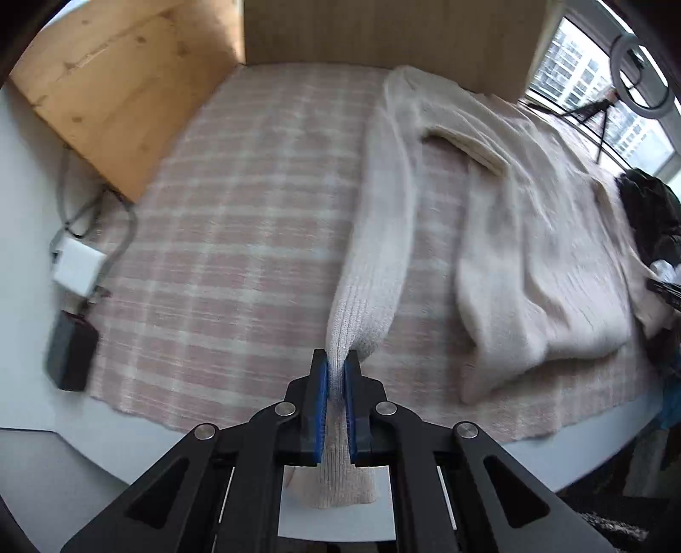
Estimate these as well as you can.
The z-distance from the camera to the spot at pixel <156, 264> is 20 cm.
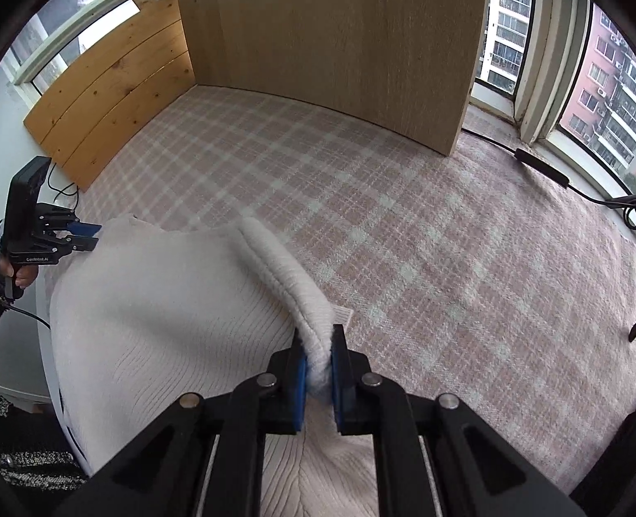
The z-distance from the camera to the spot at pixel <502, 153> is 19 cm.
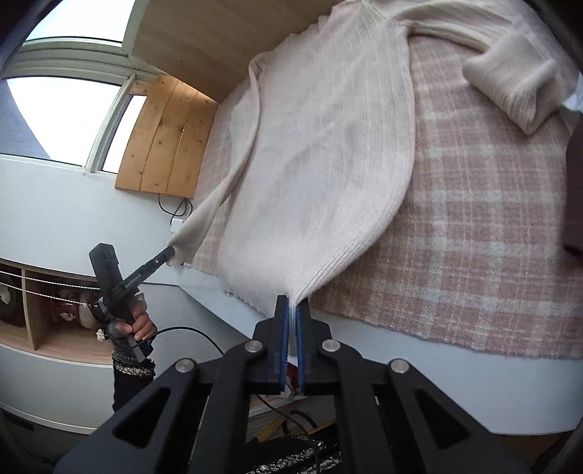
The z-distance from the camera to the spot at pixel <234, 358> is 7 cm.
